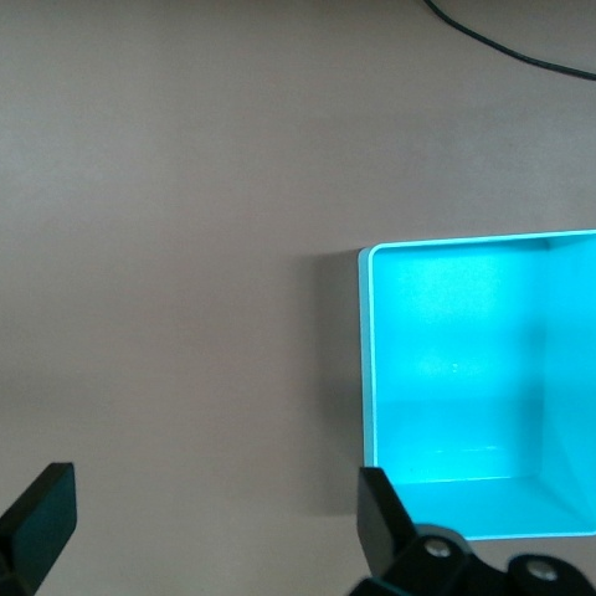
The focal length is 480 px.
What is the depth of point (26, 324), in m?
0.57
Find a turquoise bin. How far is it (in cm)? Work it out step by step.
Position in the image: (488, 334)
Endpoints: (489, 238), (498, 538)
Size in pixels = sqrt((498 - 489)**2 + (538 - 238)**2) = 300 px
Real size ~ 32.3 cm
Distance = focal length * real size / size in pixels = 480 * 32.3 / 300 = 51.7 cm
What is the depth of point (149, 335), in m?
0.57
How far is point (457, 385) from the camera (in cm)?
57.5
